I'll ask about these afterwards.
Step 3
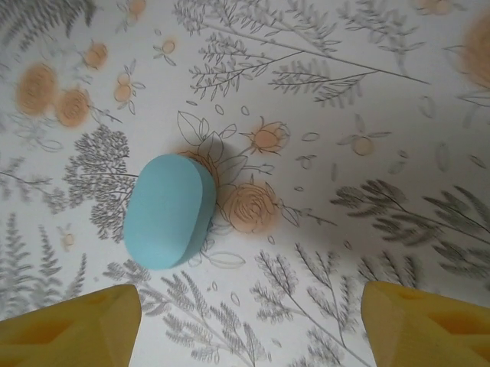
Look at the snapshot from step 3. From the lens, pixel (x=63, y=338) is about 61 mm away.
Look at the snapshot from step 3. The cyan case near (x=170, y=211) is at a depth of 147 mm.
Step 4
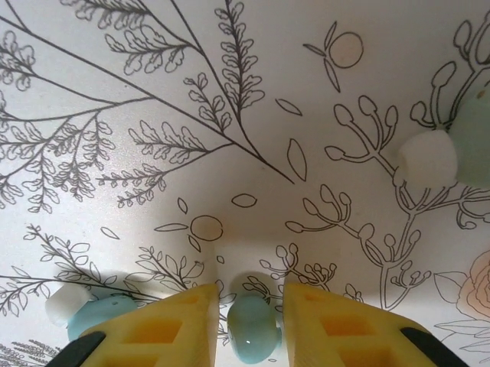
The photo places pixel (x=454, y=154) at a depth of 62 mm.
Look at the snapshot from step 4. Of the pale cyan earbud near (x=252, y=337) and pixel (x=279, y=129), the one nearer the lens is pixel (x=279, y=129).
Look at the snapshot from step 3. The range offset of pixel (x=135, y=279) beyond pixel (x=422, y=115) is 37 mm.
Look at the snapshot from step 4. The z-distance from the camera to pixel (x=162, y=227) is 83 mm.
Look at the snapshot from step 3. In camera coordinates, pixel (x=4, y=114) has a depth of 227 mm.
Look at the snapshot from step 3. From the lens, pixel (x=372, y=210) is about 142 mm away.
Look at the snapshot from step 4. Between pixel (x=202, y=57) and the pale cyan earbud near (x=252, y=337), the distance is 77 mm.
